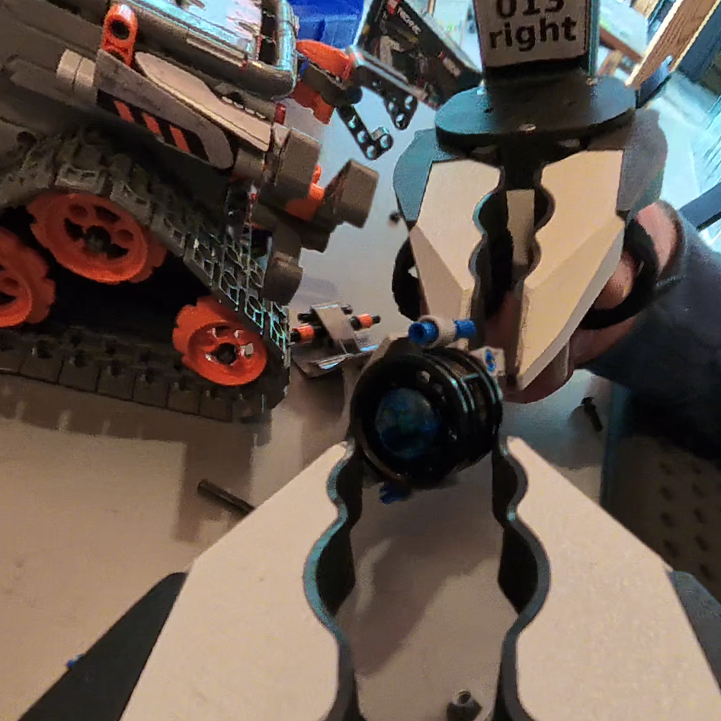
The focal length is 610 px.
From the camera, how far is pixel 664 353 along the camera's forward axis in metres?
0.31

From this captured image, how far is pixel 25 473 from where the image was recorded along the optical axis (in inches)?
8.26

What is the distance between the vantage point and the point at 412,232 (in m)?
0.21

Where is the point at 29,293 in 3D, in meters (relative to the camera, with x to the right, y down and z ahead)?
(-0.109, -0.018, 0.234)

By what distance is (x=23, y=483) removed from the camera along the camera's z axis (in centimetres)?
20.7

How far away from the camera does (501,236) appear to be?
229 millimetres

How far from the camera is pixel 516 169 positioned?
0.24 metres

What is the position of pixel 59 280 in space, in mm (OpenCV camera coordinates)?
(-116, -26, 274)

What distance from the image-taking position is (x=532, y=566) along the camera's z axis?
0.295 ft

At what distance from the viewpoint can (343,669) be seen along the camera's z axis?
71 mm

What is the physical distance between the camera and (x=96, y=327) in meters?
0.27
